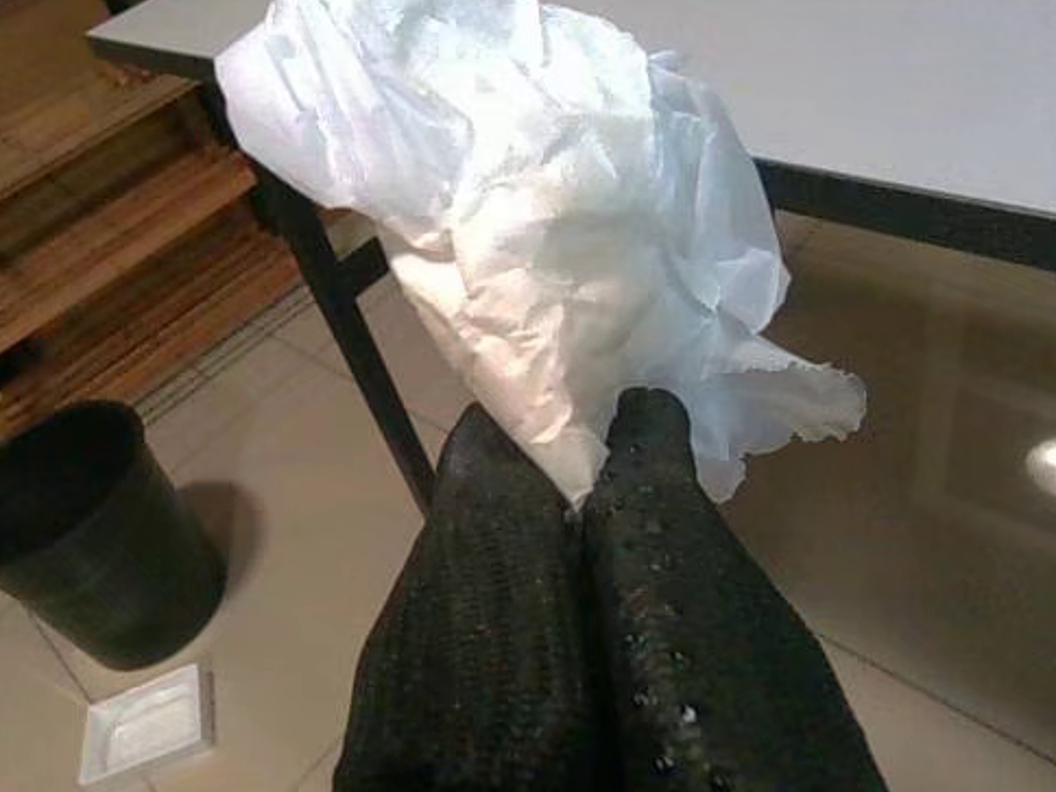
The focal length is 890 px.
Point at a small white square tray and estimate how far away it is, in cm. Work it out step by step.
Location: (149, 725)
Endpoints: (82, 744), (211, 702)
Apparent span = sqrt((211 - 82)**2 + (744 - 702)**2) = 136 px
Actual span ~ 15.4 cm
Distance = focal length * actual span / apparent span = 890 * 15.4 / 136 = 100.8 cm
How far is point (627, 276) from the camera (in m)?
0.084
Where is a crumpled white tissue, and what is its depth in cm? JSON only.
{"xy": [516, 223], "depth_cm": 8.0}
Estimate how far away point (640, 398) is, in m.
0.088
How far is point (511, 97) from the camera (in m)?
0.084
